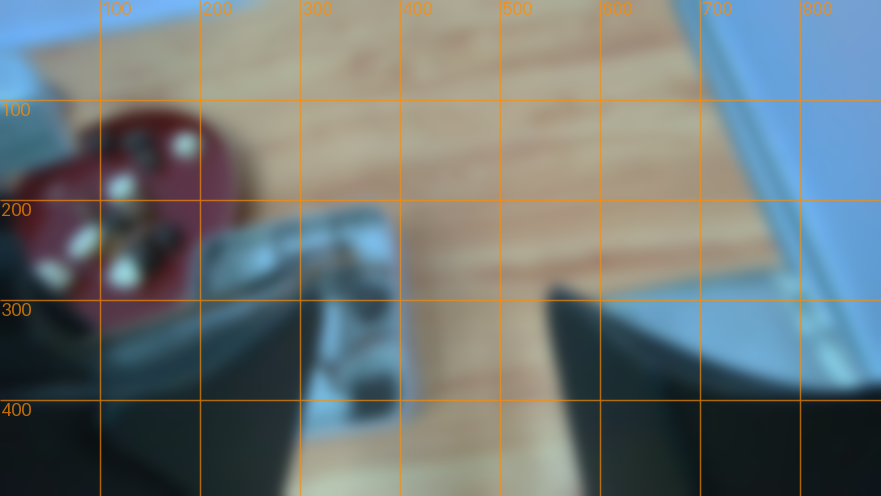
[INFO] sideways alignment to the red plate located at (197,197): 26.5 centimetres to the left
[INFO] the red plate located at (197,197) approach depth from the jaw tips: 27.4 centimetres
